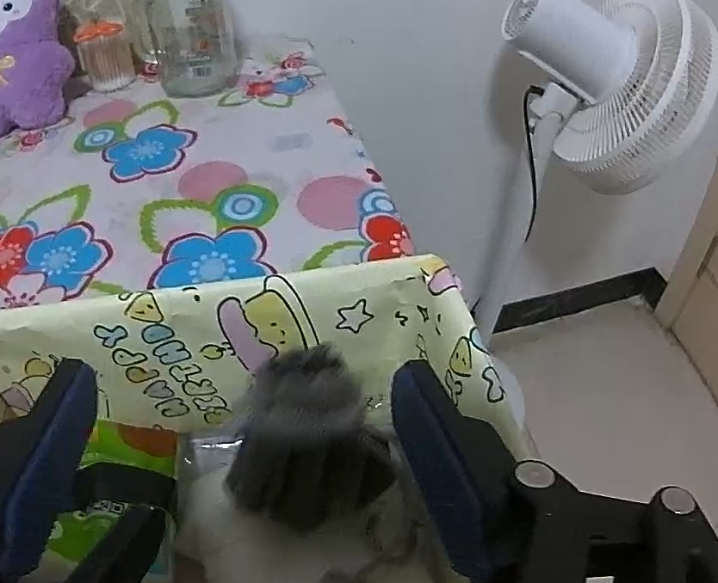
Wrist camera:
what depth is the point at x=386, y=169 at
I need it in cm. 79.2cm.
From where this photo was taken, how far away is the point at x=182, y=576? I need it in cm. About 16.8cm.
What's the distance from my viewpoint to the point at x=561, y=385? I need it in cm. Somewhere near 113.5cm.
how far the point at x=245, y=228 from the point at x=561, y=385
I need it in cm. Estimated: 99.0cm.
